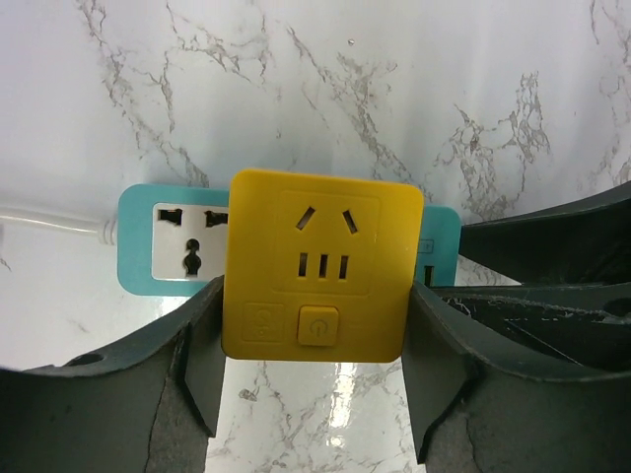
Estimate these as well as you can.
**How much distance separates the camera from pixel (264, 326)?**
Its depth is about 11.9cm.

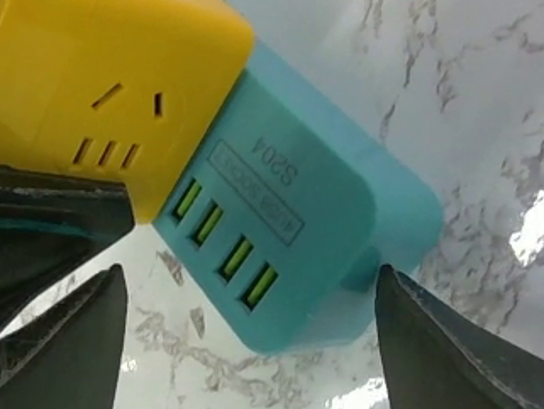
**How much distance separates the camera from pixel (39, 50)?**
Its depth is about 11.7cm.

